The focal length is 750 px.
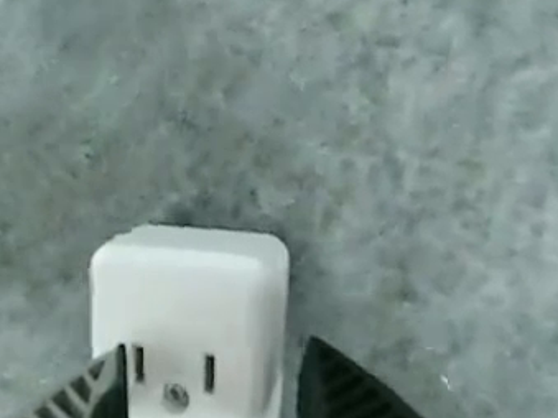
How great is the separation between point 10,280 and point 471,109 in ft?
0.308

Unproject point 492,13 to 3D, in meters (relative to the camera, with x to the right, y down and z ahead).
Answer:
(0.034, -0.031, 0.126)

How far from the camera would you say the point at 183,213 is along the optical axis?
5.44 inches

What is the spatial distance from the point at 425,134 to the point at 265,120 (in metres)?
0.027

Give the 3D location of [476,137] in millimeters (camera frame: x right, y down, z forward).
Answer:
(33, -12, 132)

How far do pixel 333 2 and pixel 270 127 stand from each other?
0.023 m

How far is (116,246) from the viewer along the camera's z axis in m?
0.130

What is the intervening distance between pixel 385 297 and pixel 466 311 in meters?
0.015

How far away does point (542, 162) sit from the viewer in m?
0.133

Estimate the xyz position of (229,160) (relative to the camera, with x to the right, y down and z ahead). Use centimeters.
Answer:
(-0.9, -0.9, 13.5)

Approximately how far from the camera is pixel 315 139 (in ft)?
0.436

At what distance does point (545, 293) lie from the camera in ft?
0.457

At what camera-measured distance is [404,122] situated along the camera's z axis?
5.17 inches

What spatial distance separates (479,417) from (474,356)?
1.3 centimetres

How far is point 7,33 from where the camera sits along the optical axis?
135mm

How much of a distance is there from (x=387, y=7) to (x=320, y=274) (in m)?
0.048

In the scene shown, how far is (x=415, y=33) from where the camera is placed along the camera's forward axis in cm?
12.7

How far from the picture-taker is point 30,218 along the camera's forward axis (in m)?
0.144
